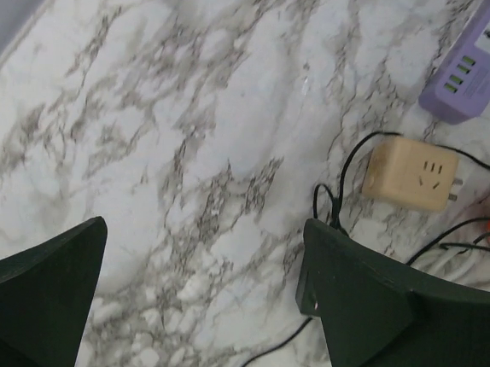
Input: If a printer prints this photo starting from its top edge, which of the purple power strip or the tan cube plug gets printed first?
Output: the purple power strip
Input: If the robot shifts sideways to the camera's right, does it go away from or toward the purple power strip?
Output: toward
